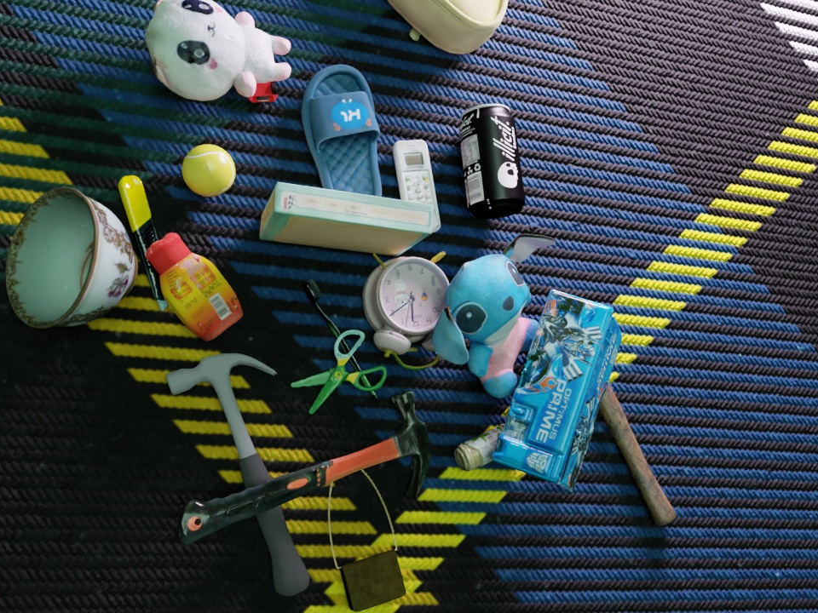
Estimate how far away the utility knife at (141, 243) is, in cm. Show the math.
Edge pixels: (127, 175), (164, 309)
Physical span parallel to the image plane ≈ 17.3 cm
Span in the image = √((164 − 127)² + (309 − 175)²) = 139 px
Focal length ≈ 780 px
Depth = focal length × physical span / span in the image = 780 × 17.3 / 139 = 97.1 cm
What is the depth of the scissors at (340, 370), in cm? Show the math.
Edge pixels: (291, 385), (364, 336)
Physical span parallel to the image plane ≈ 11.6 cm
Span in the image = √((364 − 291)² + (385 − 336)²) = 88 px
Depth = focal length × physical span / span in the image = 780 × 11.6 / 88 = 102.8 cm
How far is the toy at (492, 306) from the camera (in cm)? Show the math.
Edge pixels: (545, 236), (494, 397)
Physical span parallel to the image plane ≈ 22.4 cm
Span in the image = √((545 − 494)² + (397 − 236)²) = 169 px
Depth = focal length × physical span / span in the image = 780 × 22.4 / 169 = 103.4 cm
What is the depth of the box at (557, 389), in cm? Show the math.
Edge pixels: (589, 300), (532, 475)
Physical span parallel to the image plane ≈ 25.0 cm
Span in the image = √((589 − 532)² + (475 − 300)²) = 184 px
Depth = focal length × physical span / span in the image = 780 × 25.0 / 184 = 106.0 cm
